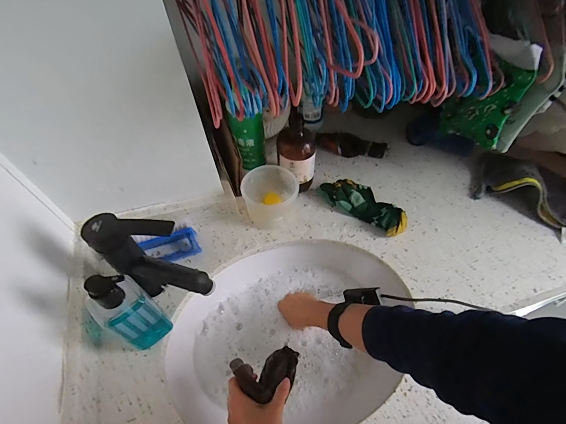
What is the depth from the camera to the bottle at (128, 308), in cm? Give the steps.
Edge pixels: (89, 276), (156, 343)
Physical size parallel to the image plane ≈ 12.8 cm
Apparent size = sqrt((156 - 89)^2 + (343 - 276)^2) = 95 px
Focal length ≈ 310 px
Distance from the camera = focal length * physical size / apparent size = 310 * 12.8 / 95 = 41.8 cm
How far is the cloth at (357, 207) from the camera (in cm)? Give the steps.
Edge pixels: (321, 184), (405, 229)
Physical size parallel to the image plane ≈ 18.7 cm
Apparent size = sqrt((405 - 321)^2 + (229 - 184)^2) = 95 px
Distance from the camera = focal length * physical size / apparent size = 310 * 18.7 / 95 = 61.0 cm
